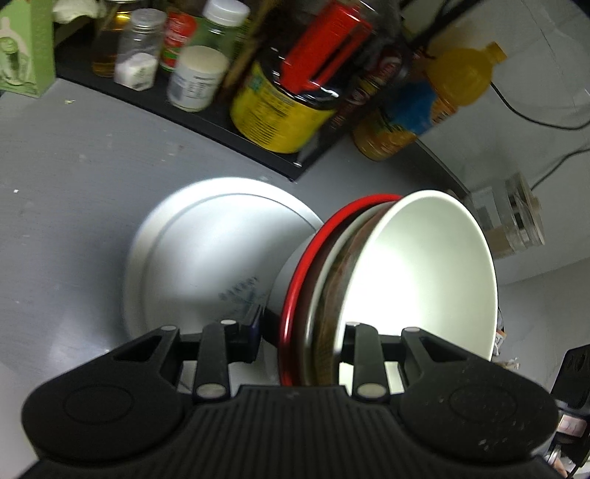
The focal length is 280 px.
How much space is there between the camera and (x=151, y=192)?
0.24 metres

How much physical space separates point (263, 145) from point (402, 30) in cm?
18.9

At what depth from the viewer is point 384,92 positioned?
197 millimetres

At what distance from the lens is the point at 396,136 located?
37.4 cm

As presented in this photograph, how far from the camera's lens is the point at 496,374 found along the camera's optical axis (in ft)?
0.18

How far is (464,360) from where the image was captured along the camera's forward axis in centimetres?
7.1

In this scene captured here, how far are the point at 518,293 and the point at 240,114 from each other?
1.27m

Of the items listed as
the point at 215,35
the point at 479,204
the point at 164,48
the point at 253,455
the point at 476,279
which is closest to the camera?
the point at 253,455

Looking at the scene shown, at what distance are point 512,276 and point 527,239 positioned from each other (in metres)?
0.73

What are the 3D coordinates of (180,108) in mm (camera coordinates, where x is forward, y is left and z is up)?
(261, 125, 155)

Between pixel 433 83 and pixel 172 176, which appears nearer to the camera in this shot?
pixel 172 176

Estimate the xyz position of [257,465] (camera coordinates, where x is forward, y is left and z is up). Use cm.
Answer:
(3.8, 0.6, -3.9)

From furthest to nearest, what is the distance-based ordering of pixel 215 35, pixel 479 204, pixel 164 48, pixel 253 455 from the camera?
pixel 479 204
pixel 164 48
pixel 215 35
pixel 253 455

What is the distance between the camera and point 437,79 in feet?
0.92

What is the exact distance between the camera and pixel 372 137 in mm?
395

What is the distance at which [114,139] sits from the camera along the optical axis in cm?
23.0

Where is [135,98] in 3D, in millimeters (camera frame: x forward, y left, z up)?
(239, 175, 167)

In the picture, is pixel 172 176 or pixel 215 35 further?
pixel 172 176

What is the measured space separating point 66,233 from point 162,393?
8.72 inches

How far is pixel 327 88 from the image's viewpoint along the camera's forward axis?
229 mm

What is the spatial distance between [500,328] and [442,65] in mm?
987

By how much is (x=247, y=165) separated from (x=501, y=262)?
988mm

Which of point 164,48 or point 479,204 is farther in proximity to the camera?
point 479,204
